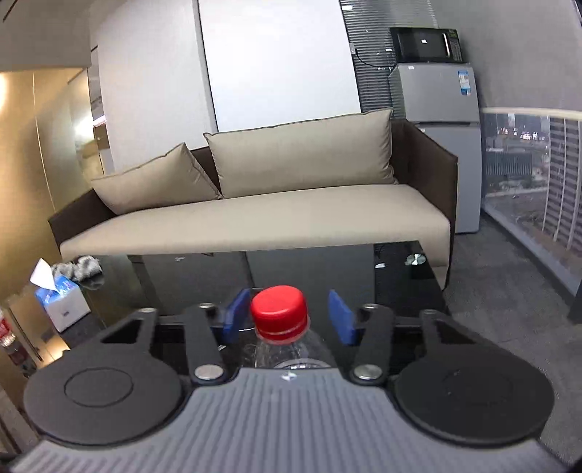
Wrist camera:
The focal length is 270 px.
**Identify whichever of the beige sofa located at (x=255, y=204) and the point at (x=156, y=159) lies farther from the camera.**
the point at (x=156, y=159)

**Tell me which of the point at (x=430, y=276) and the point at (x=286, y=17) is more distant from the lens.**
the point at (x=286, y=17)

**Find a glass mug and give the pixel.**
can't see any glass mug

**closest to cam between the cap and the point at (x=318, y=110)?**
the cap

